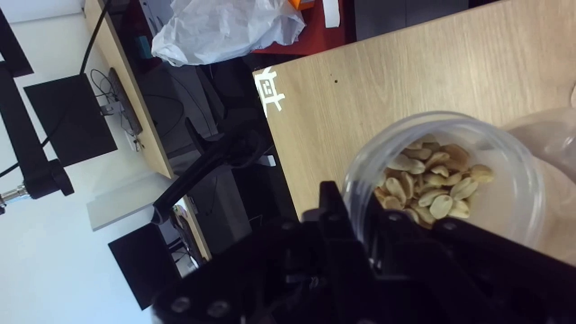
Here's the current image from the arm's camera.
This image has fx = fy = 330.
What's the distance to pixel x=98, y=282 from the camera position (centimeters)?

264.7 centimeters

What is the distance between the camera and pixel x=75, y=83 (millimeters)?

2132 millimeters

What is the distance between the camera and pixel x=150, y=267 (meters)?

2.823 meters

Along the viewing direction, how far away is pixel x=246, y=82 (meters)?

1.754 meters

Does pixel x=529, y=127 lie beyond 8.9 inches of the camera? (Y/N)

Y

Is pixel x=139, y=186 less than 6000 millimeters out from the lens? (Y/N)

Y

